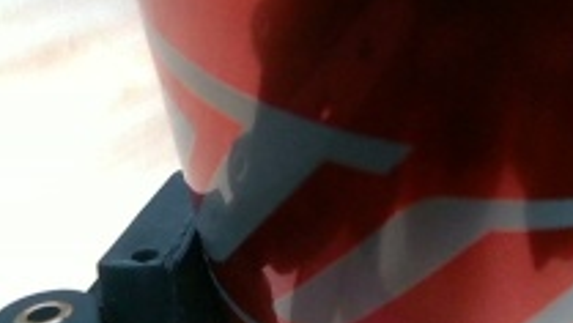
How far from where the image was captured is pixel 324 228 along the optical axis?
5.6 cm

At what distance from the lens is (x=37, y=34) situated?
0.38 metres

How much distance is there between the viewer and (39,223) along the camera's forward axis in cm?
24.7

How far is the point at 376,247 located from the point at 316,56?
0.02m

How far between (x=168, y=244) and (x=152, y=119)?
0.763ft

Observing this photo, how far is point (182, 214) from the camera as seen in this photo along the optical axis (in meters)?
0.09

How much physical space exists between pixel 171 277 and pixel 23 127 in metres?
0.25

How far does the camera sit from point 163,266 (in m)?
0.07

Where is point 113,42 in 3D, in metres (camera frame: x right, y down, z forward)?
(-0.103, -0.072, 0.371)

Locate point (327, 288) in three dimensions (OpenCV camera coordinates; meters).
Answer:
(0.004, 0.013, 0.061)

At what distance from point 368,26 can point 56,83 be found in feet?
1.04

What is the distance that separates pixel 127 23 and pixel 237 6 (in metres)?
0.37

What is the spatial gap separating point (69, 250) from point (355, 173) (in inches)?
8.15

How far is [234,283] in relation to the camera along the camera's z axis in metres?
0.07

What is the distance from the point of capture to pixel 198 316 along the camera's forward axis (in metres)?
0.08

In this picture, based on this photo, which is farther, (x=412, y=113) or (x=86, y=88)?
(x=86, y=88)

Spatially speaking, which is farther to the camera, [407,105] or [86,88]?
[86,88]

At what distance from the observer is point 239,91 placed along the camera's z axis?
0.169ft

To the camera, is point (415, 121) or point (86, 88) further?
point (86, 88)

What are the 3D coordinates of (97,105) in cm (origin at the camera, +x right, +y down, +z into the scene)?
(-9.5, -2.8, 31.3)

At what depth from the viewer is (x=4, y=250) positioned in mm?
238
